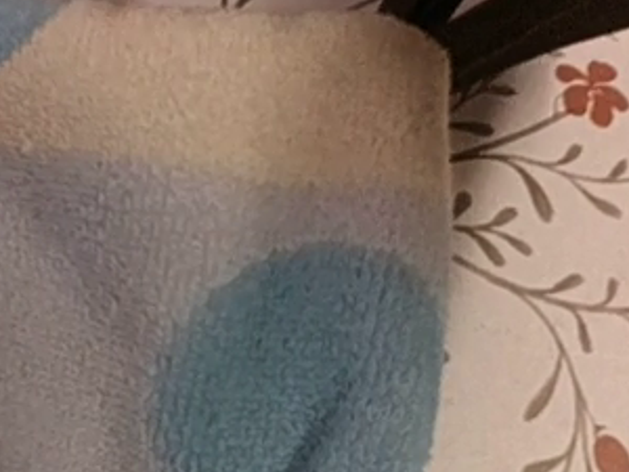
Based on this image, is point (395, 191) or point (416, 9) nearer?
point (395, 191)

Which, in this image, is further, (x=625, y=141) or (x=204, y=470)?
(x=625, y=141)

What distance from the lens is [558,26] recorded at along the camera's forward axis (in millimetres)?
112

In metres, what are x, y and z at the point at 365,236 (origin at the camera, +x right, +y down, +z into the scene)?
(0.007, 0.000, 0.104)

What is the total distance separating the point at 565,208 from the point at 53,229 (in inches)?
3.68

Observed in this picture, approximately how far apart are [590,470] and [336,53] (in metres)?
0.08

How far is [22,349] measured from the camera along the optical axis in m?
0.10

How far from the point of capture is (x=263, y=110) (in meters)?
0.11

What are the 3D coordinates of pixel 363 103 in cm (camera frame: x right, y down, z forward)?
(0.8, -2.1, 11.3)

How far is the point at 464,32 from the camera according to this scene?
4.75 inches

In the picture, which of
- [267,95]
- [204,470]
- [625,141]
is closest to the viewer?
[204,470]

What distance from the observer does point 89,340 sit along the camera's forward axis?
100 millimetres

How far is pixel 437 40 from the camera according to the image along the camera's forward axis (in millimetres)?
122

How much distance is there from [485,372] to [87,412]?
0.07 metres

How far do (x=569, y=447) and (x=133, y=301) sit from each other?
0.08 meters

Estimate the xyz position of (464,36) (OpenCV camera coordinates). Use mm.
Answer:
(26, -35, 120)

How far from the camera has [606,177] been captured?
13.8 centimetres

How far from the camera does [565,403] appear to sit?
11.8 cm

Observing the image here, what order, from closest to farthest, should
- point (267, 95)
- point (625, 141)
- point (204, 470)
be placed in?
1. point (204, 470)
2. point (267, 95)
3. point (625, 141)

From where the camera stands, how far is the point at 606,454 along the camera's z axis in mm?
115

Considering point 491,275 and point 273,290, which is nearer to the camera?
point 273,290

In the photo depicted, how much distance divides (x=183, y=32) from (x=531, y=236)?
7.3 centimetres

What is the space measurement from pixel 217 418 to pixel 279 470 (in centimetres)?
1.1
